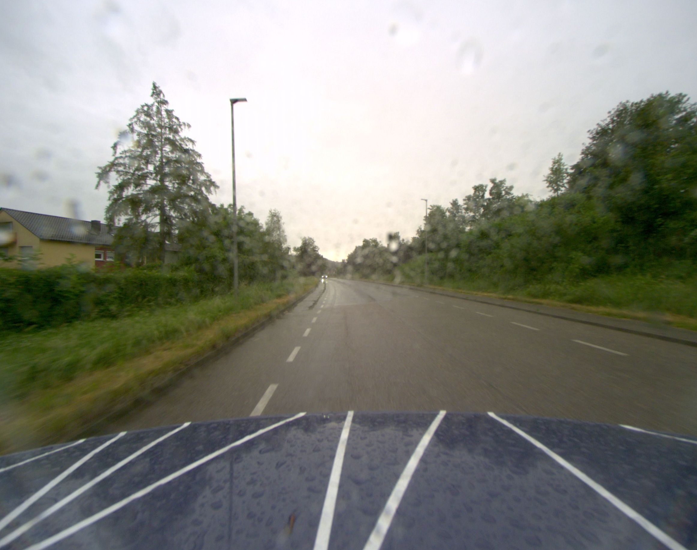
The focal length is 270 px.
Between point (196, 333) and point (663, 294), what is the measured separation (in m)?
12.9

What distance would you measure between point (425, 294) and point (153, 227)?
18980mm

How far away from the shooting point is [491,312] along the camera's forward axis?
9.98 metres

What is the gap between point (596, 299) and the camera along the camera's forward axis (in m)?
9.34

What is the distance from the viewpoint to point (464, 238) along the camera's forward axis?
25.5 metres

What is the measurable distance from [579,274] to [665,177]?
4689mm

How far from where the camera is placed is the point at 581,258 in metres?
11.4

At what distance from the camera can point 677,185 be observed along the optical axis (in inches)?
375

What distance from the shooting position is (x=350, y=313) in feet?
37.3

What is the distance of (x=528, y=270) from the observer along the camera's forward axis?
13.6 meters

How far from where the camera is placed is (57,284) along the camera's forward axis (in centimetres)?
704

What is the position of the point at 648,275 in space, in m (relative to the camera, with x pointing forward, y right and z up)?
(10.15, 11.30, -0.03)

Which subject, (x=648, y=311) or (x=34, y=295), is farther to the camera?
(x=648, y=311)

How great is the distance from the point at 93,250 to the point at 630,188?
45233 millimetres

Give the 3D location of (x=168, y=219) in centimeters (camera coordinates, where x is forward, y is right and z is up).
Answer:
(1846, -1212, 372)

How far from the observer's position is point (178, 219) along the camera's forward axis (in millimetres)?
16400

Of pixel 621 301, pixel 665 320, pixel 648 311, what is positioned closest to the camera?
pixel 665 320

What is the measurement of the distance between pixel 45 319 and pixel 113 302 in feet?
6.26

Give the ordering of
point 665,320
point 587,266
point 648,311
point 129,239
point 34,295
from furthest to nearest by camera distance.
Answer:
point 129,239, point 587,266, point 648,311, point 665,320, point 34,295

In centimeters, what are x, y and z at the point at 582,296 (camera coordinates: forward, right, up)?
(1007, 873, -80)

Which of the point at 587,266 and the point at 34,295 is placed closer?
the point at 34,295

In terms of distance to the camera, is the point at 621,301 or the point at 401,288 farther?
the point at 401,288

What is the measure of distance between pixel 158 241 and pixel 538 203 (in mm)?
25711
